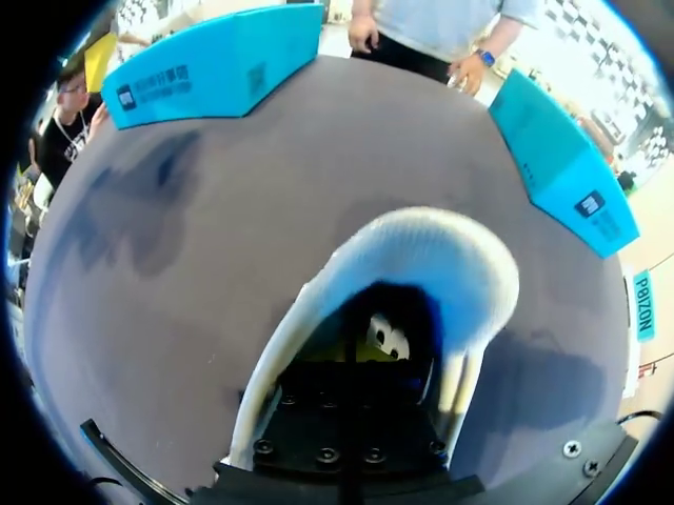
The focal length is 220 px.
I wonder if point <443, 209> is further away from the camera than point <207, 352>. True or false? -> true
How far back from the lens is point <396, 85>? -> 30.4 cm
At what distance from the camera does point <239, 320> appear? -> 13.4 cm
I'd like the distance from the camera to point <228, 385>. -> 11.5 cm
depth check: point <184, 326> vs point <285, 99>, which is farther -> point <285, 99>
